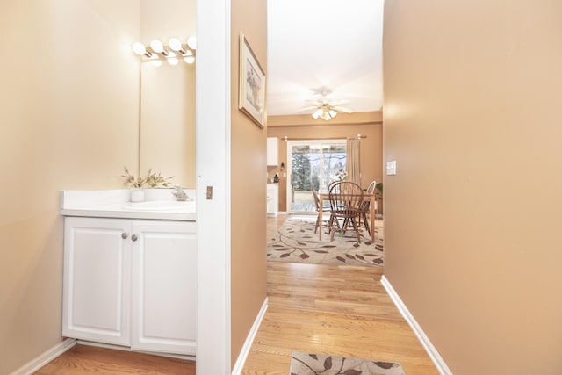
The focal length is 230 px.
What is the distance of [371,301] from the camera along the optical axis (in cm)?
184

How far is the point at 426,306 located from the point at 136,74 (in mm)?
2620

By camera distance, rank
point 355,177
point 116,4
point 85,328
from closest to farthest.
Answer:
point 85,328, point 116,4, point 355,177

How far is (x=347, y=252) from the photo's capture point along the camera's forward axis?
3045 mm

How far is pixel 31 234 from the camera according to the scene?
3.76ft

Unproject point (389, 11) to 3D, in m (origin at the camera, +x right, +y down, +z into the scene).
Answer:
(0.96, -1.56, 2.01)

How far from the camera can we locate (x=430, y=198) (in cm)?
132

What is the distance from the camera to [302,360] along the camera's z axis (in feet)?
4.02

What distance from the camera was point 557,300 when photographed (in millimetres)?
628

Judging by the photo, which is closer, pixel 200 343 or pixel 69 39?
pixel 200 343

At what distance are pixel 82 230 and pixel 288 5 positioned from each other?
2778 millimetres

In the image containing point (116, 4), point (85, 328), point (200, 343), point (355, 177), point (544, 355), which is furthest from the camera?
point (355, 177)

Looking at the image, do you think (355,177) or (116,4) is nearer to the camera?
(116,4)

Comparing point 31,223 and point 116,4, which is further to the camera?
point 116,4

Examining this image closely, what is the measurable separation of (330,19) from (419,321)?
3101 mm

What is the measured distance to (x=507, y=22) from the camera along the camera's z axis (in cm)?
78

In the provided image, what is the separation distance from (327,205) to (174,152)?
5.60 meters

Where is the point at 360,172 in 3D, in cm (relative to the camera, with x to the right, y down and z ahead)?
(222, -42, 631)

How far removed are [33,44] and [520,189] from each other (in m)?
2.21

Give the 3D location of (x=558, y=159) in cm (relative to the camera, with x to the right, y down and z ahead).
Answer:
(76, -8, 62)

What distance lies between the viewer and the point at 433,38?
1.27 metres

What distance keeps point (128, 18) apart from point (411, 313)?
9.76ft

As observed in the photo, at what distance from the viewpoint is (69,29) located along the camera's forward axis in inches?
52.1
